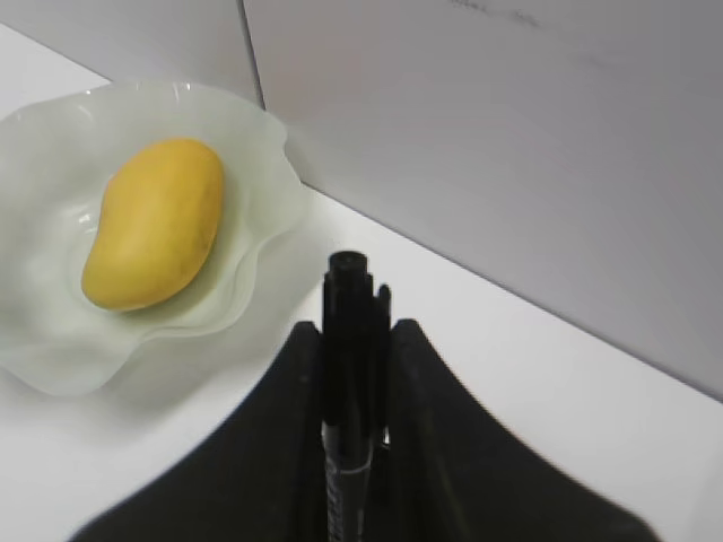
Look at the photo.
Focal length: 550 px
> How much distance separates the camera from pixel [374, 260]?
roughly 34.4 cm
> How much distance separates the camera from pixel [69, 365]?
roughly 26.9 cm
> How much distance separates the camera from pixel [484, 438]?
roughly 7.6 cm
> How much distance separates the camera from pixel [177, 227]?
roughly 30.8 cm
> How much distance separates the camera from pixel [478, 273]?
roughly 33.3 cm
> How much distance separates the camera from pixel [305, 501]?
roughly 8.7 cm
> what depth is pixel [545, 314] at
roughly 31.4 cm
> Pixel [478, 273] from pixel [374, 260], distance?
roughly 6.4 cm
